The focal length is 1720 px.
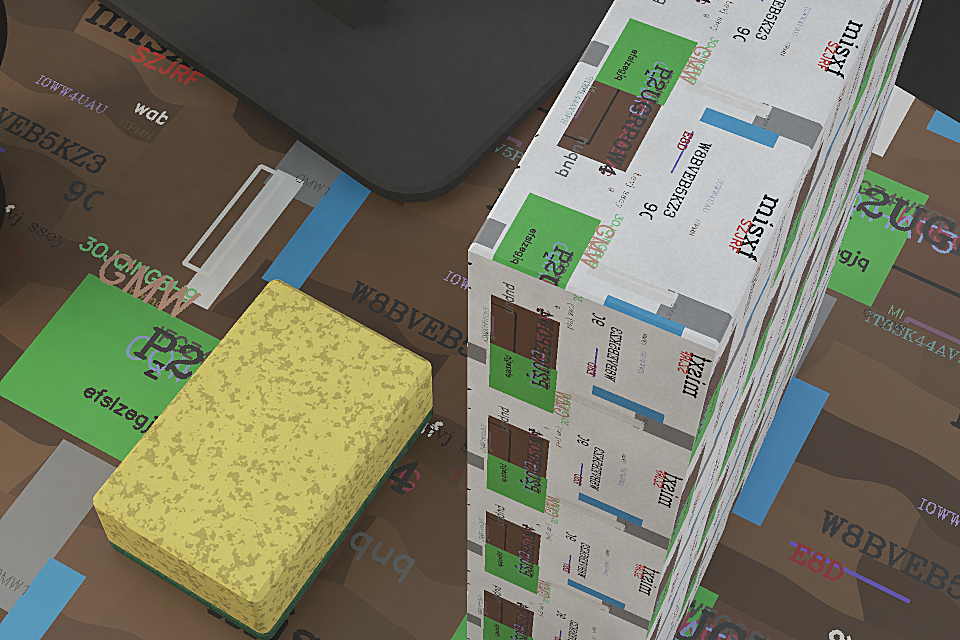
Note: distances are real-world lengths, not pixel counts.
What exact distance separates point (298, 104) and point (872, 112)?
290 millimetres

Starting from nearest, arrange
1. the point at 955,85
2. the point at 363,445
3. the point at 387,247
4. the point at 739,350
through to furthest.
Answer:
the point at 739,350
the point at 955,85
the point at 363,445
the point at 387,247

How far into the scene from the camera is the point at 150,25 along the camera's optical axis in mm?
733

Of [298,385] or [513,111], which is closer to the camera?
[298,385]

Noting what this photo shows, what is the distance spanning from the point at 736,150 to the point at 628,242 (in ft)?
0.107

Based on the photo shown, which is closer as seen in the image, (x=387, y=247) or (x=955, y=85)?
(x=955, y=85)

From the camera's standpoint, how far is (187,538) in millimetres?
578

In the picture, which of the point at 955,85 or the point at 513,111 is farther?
the point at 513,111

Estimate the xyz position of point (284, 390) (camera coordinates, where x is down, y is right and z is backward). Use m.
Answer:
(0.025, -0.069, -0.608)

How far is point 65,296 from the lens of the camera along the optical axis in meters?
0.673

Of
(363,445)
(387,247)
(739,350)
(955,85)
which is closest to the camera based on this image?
(739,350)

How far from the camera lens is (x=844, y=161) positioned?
0.460 m

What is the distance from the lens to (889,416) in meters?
0.647

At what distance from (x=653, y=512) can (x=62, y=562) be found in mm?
292

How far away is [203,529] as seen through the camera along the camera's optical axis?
580 mm

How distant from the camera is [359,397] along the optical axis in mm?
607

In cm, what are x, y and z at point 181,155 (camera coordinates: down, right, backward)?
(-6.8, -12.3, -70.9)

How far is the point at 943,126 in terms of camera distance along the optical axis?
720mm

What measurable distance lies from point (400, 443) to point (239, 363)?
0.065 m

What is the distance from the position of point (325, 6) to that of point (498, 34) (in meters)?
0.075

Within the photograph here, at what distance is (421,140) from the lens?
0.701 meters

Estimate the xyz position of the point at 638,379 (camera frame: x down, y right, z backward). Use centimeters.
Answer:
(1.2, 3.2, -35.1)

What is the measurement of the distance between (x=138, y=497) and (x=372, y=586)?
8.9 centimetres
